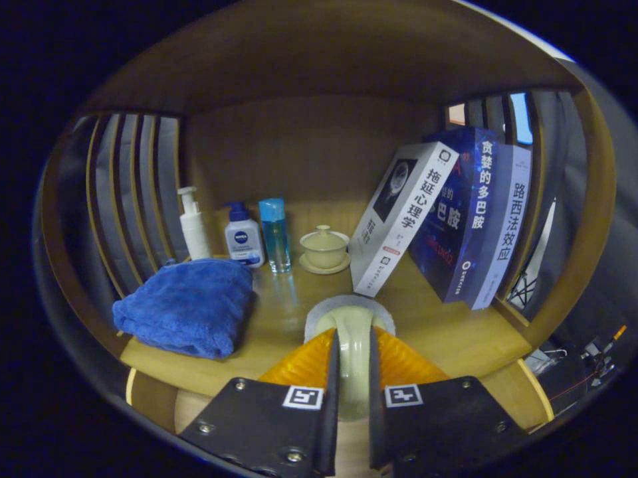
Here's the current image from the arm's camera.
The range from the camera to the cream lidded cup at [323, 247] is 331 millimetres.
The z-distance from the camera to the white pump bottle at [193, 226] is 346 millimetres.
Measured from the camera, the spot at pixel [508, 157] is 152 millimetres away.
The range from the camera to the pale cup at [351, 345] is 119 millimetres.
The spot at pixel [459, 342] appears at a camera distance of 185 millimetres.
